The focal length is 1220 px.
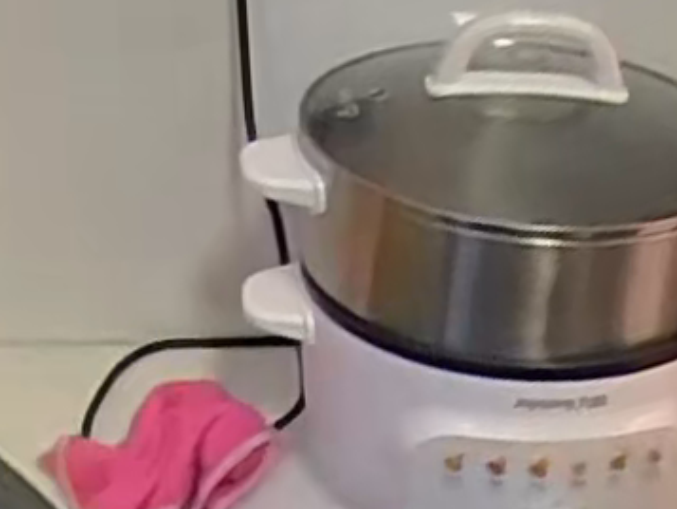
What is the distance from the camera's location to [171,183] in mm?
1023

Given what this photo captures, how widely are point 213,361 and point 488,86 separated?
0.339 metres

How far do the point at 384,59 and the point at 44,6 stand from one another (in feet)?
0.807

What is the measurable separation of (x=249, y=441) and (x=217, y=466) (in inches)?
0.97

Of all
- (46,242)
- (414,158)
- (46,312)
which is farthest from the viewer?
(46,242)

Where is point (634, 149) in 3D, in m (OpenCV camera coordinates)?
(0.189, -0.068, 0.779)

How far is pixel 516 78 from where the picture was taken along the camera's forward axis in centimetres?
68.5

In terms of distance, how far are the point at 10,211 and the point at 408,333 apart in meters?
0.472

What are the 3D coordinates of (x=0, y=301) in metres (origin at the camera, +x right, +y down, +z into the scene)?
(-0.255, 0.035, 0.923)

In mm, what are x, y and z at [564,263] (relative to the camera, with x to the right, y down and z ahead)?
(112, 4, 605)

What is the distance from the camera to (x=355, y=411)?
70.5cm

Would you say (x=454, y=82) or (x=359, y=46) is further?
(x=359, y=46)

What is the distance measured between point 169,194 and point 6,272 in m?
0.168

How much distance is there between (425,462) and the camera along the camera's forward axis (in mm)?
653

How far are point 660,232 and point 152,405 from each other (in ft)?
1.149

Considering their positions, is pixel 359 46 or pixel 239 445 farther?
pixel 359 46

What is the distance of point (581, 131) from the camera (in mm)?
758

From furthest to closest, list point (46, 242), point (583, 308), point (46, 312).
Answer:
point (46, 242), point (46, 312), point (583, 308)

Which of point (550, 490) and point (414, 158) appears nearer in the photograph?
point (550, 490)

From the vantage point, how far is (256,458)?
75.9 cm

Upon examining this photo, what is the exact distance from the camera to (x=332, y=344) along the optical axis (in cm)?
70.8

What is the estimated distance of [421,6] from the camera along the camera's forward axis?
954 millimetres

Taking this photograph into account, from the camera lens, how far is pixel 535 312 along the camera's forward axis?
62.1 cm
